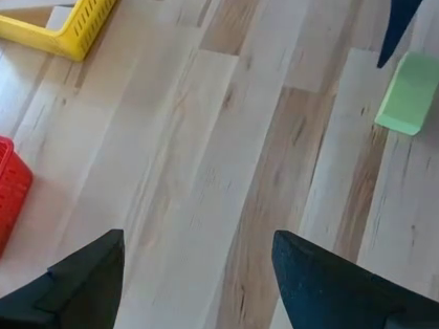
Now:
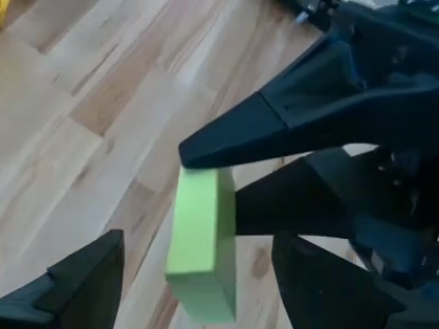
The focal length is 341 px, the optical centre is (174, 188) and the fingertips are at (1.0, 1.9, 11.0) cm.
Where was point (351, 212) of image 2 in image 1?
out of view
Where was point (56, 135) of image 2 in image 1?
[192, 70]
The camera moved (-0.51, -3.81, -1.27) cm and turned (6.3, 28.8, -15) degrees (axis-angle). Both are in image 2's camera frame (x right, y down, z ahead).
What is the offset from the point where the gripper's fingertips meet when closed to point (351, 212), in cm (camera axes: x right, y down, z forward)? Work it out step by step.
In image 1: out of view, so can't triangulate
Depth by eye ≈ 12.6 cm
Right of the camera = (x - centre x) · depth / focal length = (351 - 174) · 12.6 / 341 = 6.5 cm
Down from the camera = (y - centre y) · depth / focal length = (212 - 188) · 12.6 / 341 = 0.9 cm
Offset = (right, down, depth) - fingertips = (6.5, 0.9, 12.6) - (1.0, 1.9, 11.0) = (5.5, -1.0, 1.6) cm
Between the fingers? no
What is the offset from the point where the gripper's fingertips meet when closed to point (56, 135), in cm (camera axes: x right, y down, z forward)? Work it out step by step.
In image 1: (192, 70)
Lens distortion: small
Corrected for the turn = (192, 70) rotated by (-6.3, -28.8, 15) degrees = (42, 89)
Disparity in y = 89 - 135 = -46 px
Pixels from centre = 89 - 188 = -99 px
Depth = (focal length · move down - pixels from centre · move ahead) / disparity = (341 · (-3.81) - (-99) · (-1.27)) / (-46) = (-1299.21 - 125.73) / (-46) = -1424.94 / (-46) = 31.0 cm
Right of the camera = (x - centre x) · depth / focal length = (56 - 174) · 31.0 / 341 = -10.7 cm
Down from the camera = (y - centre y) · depth / focal length = (135 - 188) · 31.0 / 341 = -4.8 cm
Offset = (right, down, depth) - fingertips = (-10.7, -4.8, 31.0) - (1.0, 1.9, 11.0) = (-11.7, -6.7, 20.0) cm
Between the fingers? no
